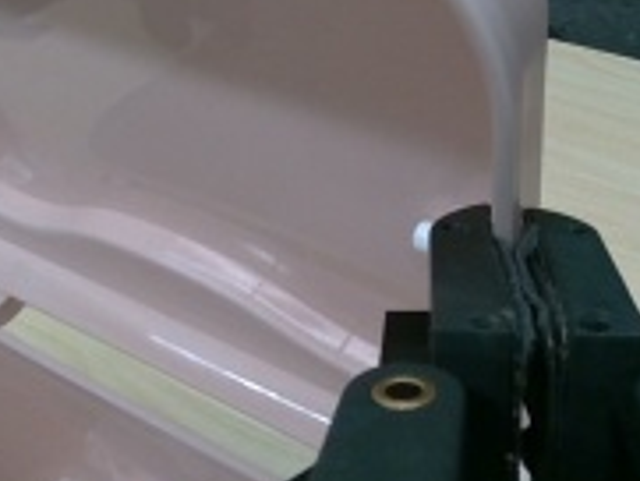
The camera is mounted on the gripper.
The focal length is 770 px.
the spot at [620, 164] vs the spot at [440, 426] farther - The spot at [620, 164].
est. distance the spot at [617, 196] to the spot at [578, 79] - 11 cm.
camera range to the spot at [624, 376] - 7 cm.
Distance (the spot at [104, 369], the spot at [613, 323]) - 35 cm.
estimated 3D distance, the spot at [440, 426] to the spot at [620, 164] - 40 cm.
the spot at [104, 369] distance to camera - 40 cm.
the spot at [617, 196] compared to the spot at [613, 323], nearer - The spot at [613, 323].
